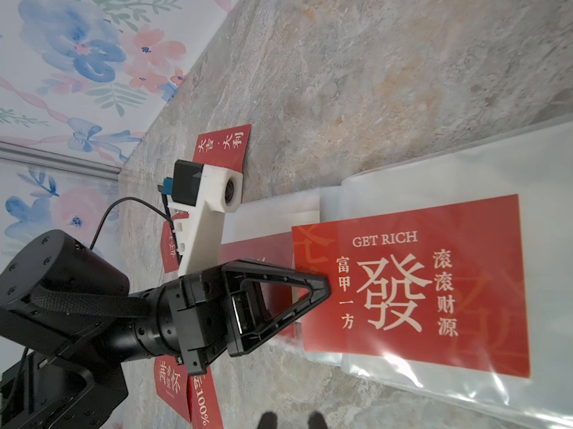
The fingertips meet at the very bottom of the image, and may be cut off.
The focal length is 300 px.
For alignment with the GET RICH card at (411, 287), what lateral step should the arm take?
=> right 7.5 cm
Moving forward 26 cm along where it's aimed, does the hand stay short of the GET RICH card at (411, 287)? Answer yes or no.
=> no
